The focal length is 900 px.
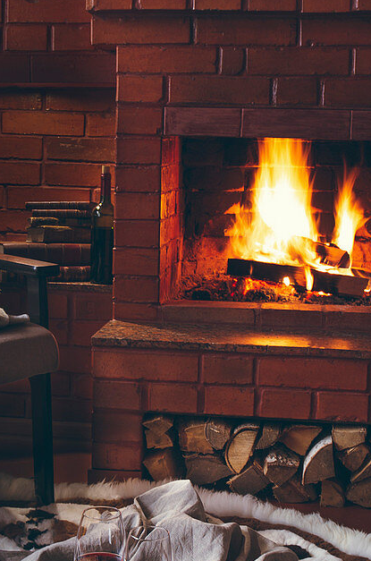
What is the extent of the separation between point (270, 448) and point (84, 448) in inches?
26.1

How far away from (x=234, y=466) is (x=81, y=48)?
1.36 m

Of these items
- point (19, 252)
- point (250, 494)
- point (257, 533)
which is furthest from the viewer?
point (19, 252)

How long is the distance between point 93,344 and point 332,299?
2.32 ft

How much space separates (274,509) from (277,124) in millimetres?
991

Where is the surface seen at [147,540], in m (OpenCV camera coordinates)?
(-0.05, 0.35, 1.20)

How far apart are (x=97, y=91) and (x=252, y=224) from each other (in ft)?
2.23

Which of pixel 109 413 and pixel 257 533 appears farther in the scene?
pixel 109 413

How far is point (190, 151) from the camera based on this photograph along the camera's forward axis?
2.79m

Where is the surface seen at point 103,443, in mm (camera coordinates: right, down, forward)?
(-217, 429, 2358)

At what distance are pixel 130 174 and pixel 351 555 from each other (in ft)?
3.75

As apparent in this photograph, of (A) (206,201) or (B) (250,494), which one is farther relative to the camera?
(A) (206,201)

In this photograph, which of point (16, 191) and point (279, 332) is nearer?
point (279, 332)

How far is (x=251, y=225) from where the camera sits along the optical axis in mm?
2825

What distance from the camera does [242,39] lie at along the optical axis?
238 centimetres

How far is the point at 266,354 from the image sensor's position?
2.28 meters

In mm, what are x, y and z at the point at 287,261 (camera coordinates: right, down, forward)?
(307, -56, 2730)

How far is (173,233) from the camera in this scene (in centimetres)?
266

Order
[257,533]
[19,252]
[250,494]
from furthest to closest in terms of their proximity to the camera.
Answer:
1. [19,252]
2. [250,494]
3. [257,533]

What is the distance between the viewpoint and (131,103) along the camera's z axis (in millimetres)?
2425

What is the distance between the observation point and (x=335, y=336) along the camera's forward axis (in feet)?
7.89

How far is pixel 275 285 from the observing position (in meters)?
2.65

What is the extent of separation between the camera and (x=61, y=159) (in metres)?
3.02
